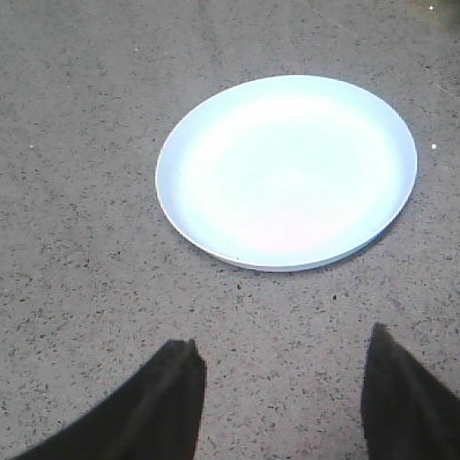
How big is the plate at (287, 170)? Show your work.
True size ≈ 18.0 cm
Edge pixels: (156, 173), (415, 173)
Size in pixels = 415 − 156 = 259 px
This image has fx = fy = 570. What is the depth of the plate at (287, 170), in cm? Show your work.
Distance from the camera = focal length × true size ÷ size in pixels = 570 × 18.0 ÷ 259 = 39.6 cm
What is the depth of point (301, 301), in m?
0.352
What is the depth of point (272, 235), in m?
0.378
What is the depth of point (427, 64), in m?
0.477
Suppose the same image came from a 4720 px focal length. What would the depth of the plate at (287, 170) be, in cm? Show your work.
Distance from the camera = focal length × true size ÷ size in pixels = 4720 × 18.0 ÷ 259 = 328.0 cm
